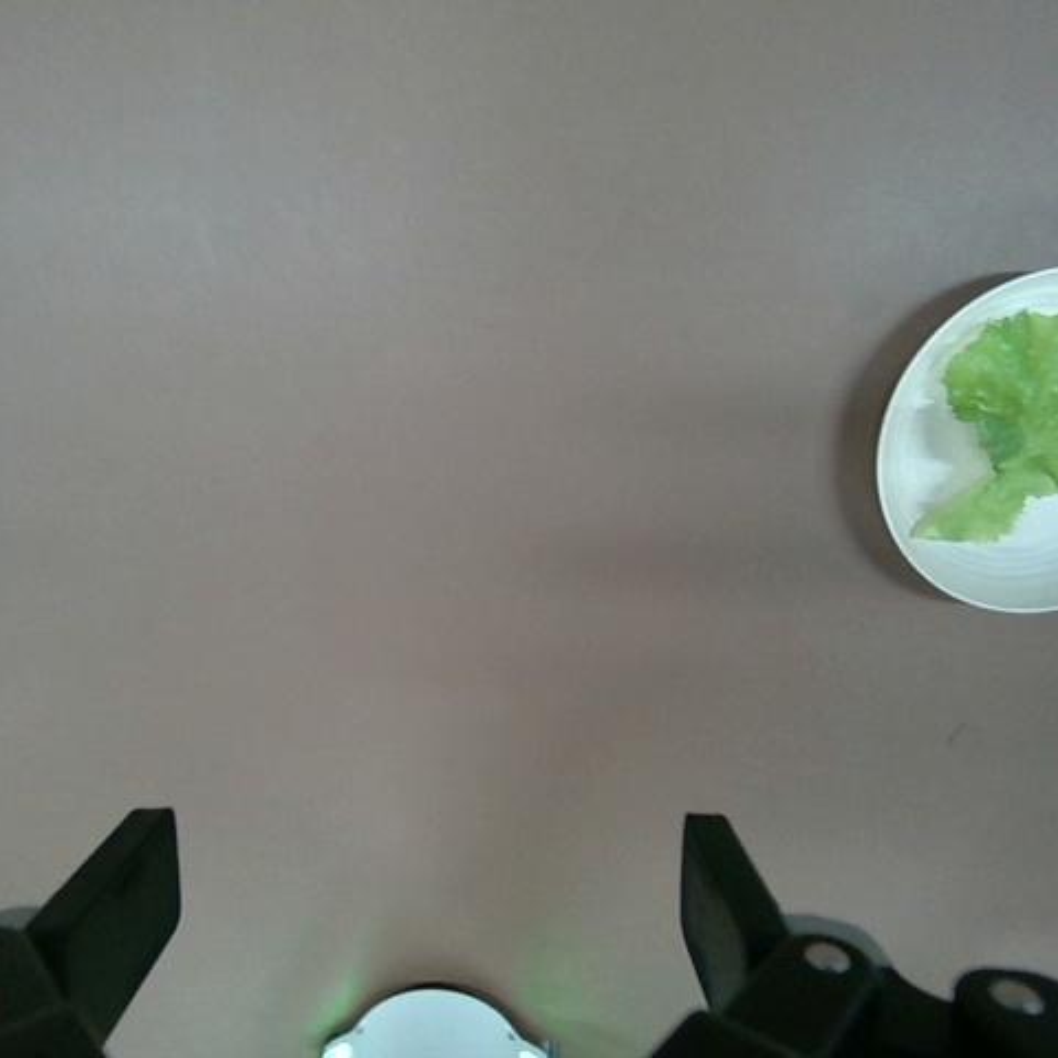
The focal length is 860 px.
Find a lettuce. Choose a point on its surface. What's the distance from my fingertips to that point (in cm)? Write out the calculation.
Where the fingertips would meet: at (429, 861), depth ≈ 16.4 cm
Lettuce: at (1037, 386), depth ≈ 54.9 cm
Ahead = object depth - fingertip depth = 54.9 - 16.4 = 38.5 cm
Right of the fingertips ≈ 36.9 cm
Down from the fingertips ≈ -16.0 cm
Total distance = sqrt(ahead^2 + right^2 + down^2) = sqrt(38.5^2 + 36.9^2 + (-16.0)^2) = 55.7 cm
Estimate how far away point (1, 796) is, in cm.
66.6
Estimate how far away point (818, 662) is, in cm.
62.4
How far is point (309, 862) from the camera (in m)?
0.679
